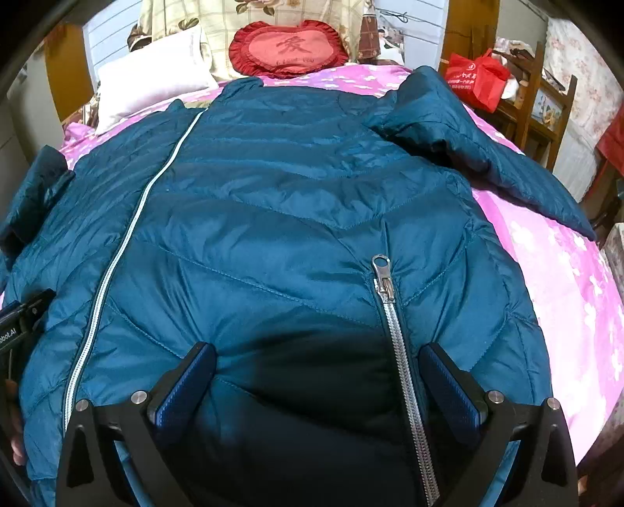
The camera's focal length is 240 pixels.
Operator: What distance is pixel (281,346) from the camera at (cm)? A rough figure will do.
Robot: Depth: 10 centimeters.
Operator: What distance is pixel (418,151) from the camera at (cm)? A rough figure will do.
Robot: Depth: 19 centimeters.
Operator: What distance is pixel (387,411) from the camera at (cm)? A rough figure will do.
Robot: Depth: 8 centimeters.
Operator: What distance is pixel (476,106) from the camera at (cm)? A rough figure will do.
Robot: Depth: 66 centimeters.
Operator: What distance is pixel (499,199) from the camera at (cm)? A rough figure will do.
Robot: Depth: 20 centimeters.
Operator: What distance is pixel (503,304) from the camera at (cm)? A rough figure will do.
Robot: Depth: 10 centimeters.
